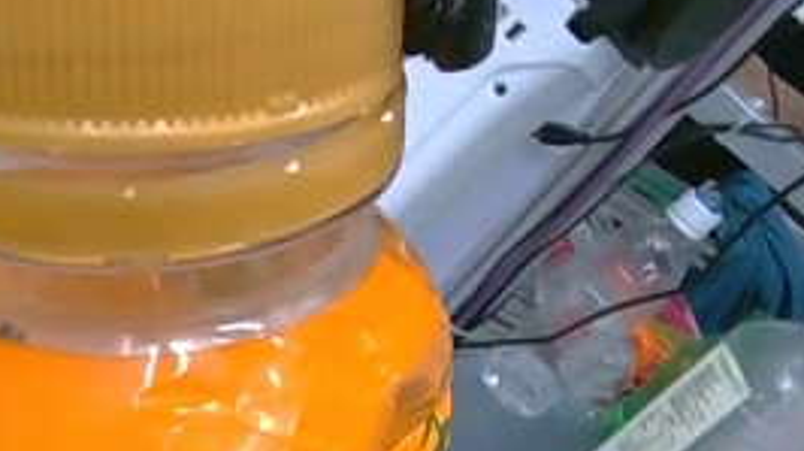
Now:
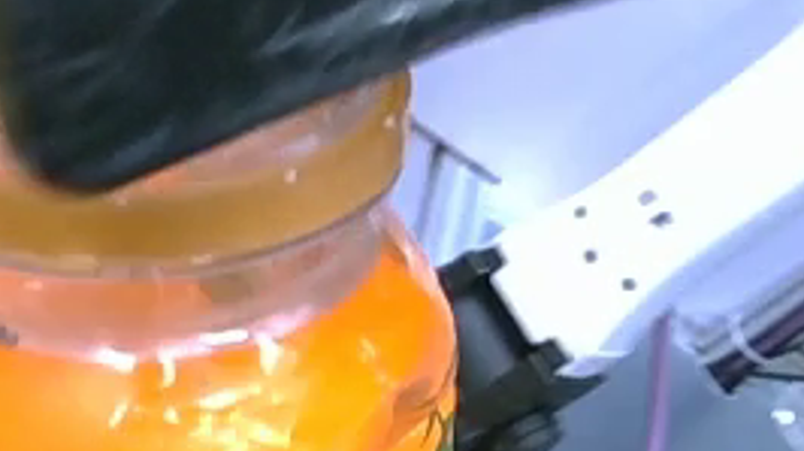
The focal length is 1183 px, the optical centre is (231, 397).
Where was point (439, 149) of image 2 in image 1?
hidden
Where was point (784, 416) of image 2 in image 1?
[491, 379]
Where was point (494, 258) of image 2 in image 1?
hidden
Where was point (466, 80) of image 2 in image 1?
hidden
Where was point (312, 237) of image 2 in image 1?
moved
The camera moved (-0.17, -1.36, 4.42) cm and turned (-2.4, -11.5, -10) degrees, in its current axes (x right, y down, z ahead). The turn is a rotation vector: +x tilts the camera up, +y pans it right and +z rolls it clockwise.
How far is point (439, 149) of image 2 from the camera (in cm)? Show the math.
In image 1: hidden, so can't triangulate
Depth by eye ≈ 79.8 cm
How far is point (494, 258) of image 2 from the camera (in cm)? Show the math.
In image 1: hidden, so can't triangulate
Depth by eye ≈ 48.4 cm
